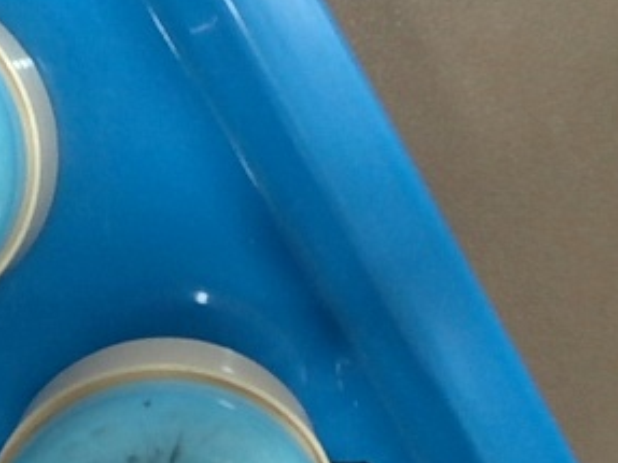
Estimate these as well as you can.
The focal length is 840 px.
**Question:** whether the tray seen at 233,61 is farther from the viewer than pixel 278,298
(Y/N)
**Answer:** N.

